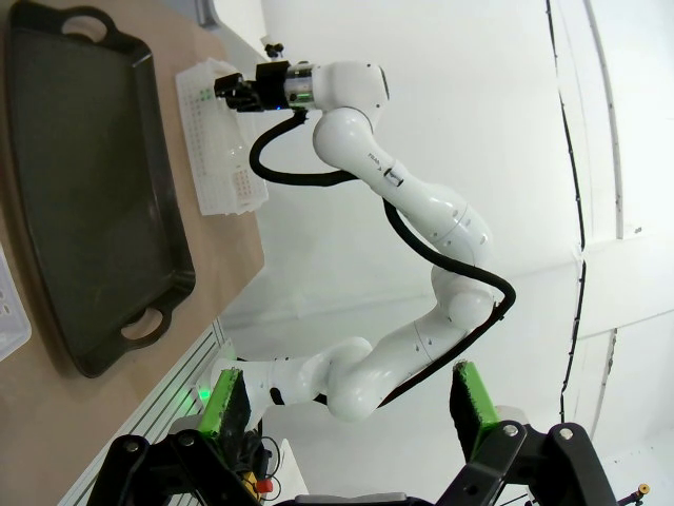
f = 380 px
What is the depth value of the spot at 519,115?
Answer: 129.3 centimetres
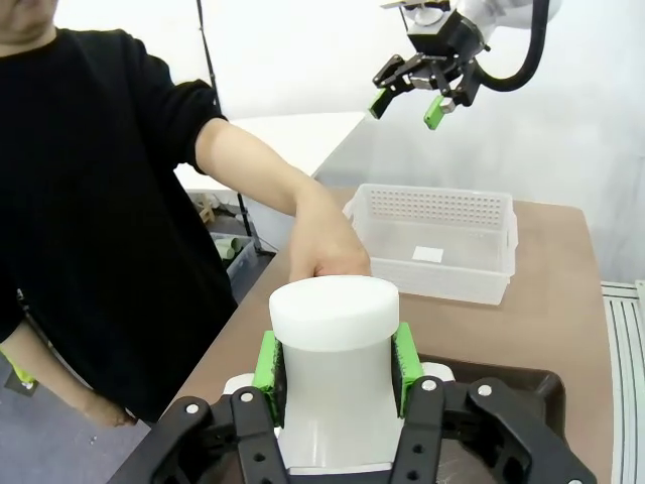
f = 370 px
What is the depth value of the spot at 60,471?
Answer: 115.0 centimetres
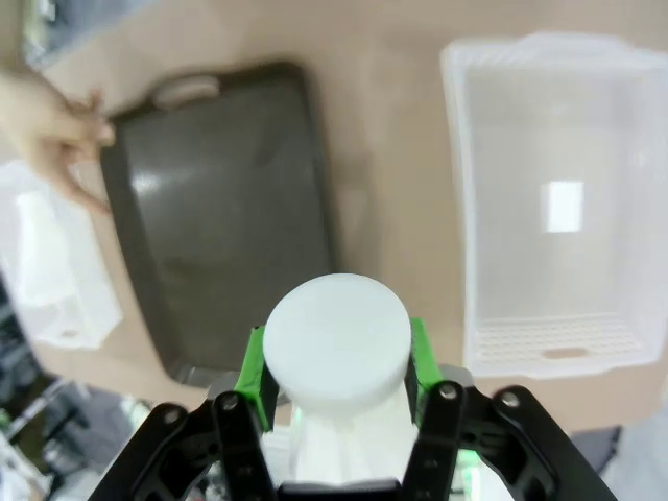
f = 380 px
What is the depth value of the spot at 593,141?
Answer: 28.9 centimetres
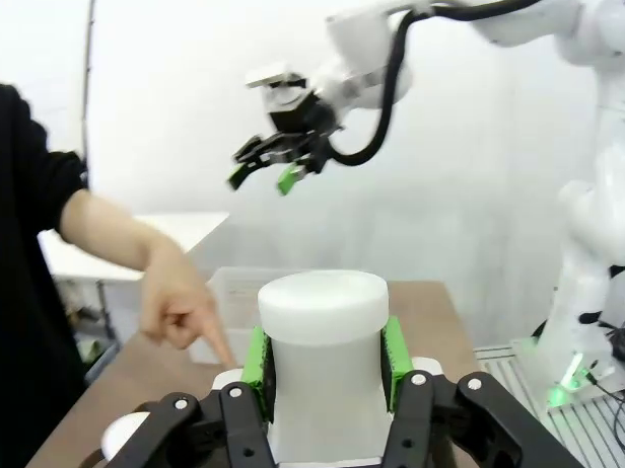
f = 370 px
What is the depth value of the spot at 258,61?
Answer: 128.8 centimetres
